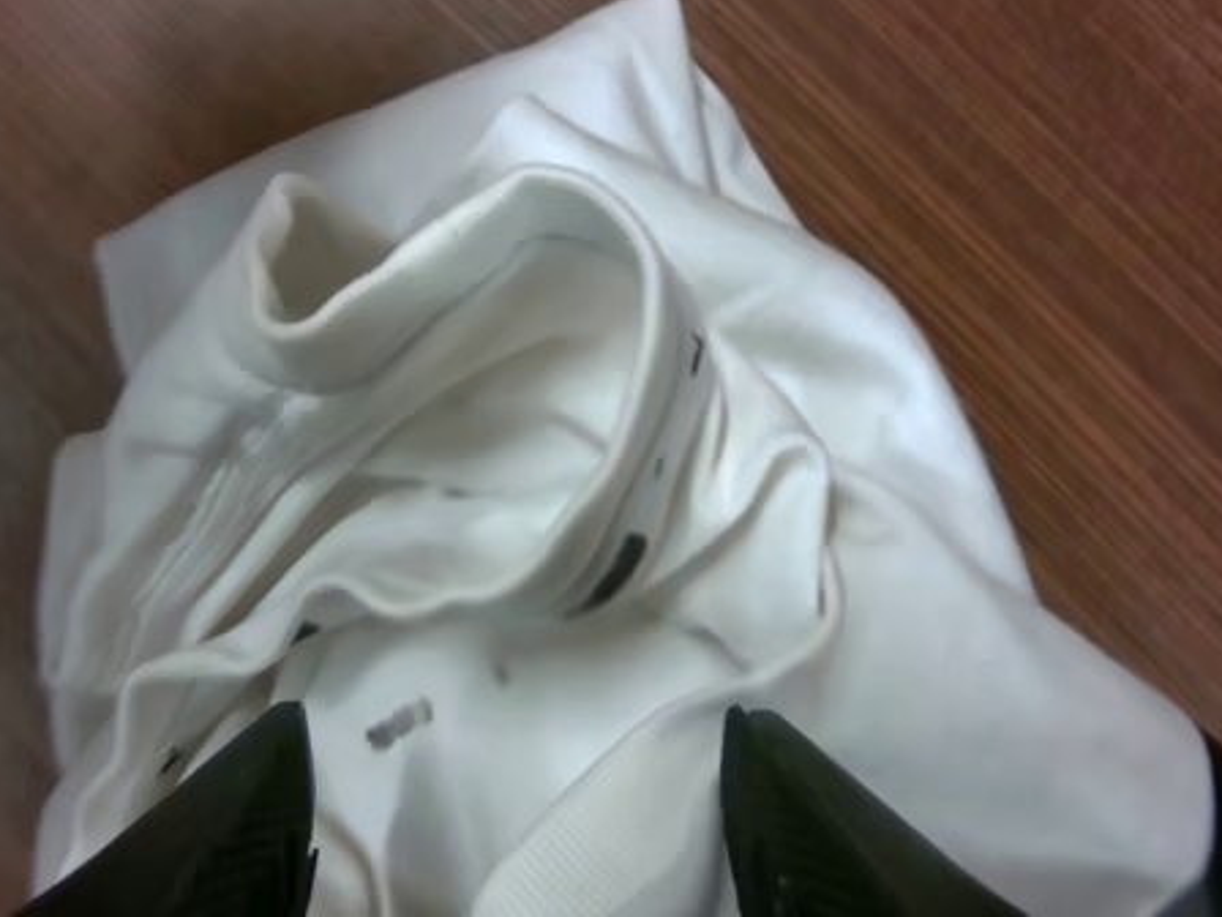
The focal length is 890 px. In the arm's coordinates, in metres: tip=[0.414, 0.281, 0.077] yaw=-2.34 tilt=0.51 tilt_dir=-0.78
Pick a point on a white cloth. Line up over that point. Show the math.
White cloth: pixel (505, 347)
Where the gripper would land: (534, 718)
Gap right in the image ≈ -0.004 m
Gap up in the image ≈ 0.044 m
Image right, in the arm's axes = (cos(yaw), sin(yaw)) = (cos(-2.34), sin(-2.34)) = (-0.696, -0.718)
Image up, in the arm's axes = (-sin(yaw), cos(yaw)) = (0.718, -0.696)
Move = gap right · image right + gap up · image up = -0.004 · (-0.696, -0.718) + 0.044 · (0.718, -0.696) = (0.034, -0.028) m
New position = tip + move = (0.414, 0.281) + (0.034, -0.028) = (0.448, 0.253) m
Distance to move = √(0.034² + (-0.028)²) = 0.044 m
Lined up before the move (within 0.02 m)? 0.044 ≥ 0.02, so no
